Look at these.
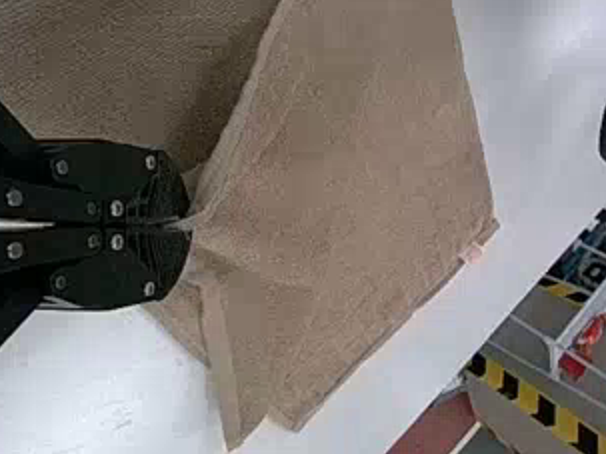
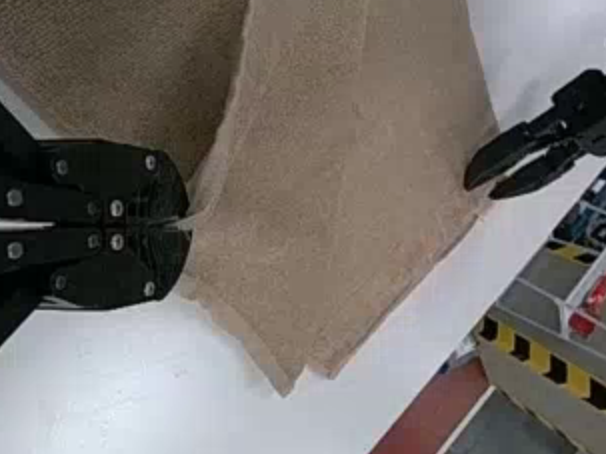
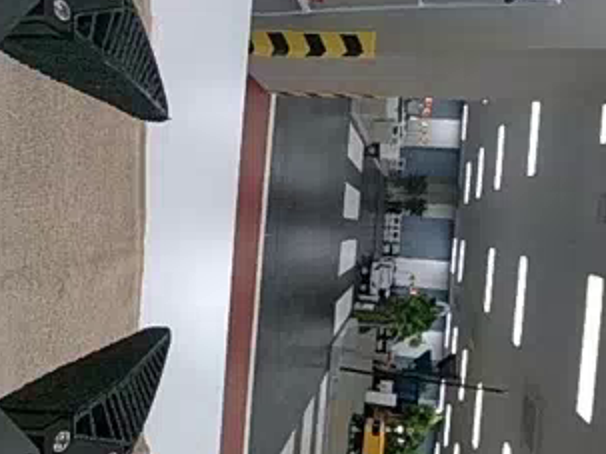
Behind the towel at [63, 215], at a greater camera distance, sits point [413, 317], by 852.1 centimetres.
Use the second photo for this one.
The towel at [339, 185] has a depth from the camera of 37.6 centimetres.
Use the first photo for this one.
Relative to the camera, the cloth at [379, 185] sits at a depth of 38.1 centimetres.
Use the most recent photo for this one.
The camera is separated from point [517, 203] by 670.9 centimetres.
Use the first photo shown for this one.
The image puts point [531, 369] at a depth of 204.1 centimetres.
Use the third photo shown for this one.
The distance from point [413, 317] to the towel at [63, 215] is 905.9 centimetres.
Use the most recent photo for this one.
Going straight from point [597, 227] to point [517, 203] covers 312.5 centimetres.
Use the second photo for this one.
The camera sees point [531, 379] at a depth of 221.6 centimetres.
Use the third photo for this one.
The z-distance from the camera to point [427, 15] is 202.5 centimetres.
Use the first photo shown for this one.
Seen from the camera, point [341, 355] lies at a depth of 43.2 centimetres.
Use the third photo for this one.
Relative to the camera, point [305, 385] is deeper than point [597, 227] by 127.2 centimetres.
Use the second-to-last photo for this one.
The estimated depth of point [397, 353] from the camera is 52.7 centimetres.
